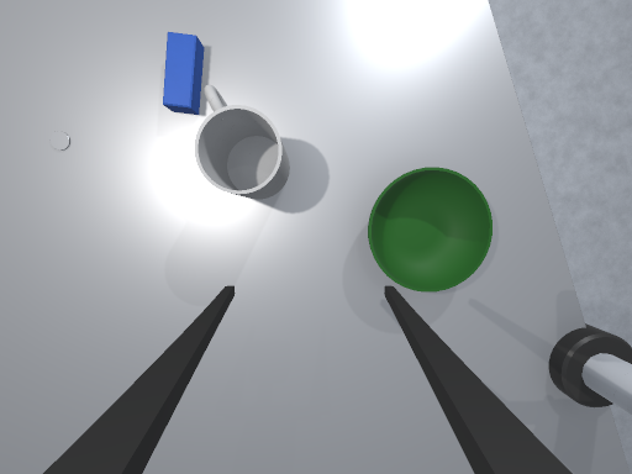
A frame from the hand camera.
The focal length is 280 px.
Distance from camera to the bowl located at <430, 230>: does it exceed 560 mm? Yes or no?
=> No.
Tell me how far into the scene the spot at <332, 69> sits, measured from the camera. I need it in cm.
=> 30.4 cm.
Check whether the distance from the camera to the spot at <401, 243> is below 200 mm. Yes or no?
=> No.
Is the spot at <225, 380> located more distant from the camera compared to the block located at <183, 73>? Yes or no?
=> Yes.
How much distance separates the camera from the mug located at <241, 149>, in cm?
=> 30.5 cm.
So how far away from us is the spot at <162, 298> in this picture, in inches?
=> 12.7 in.
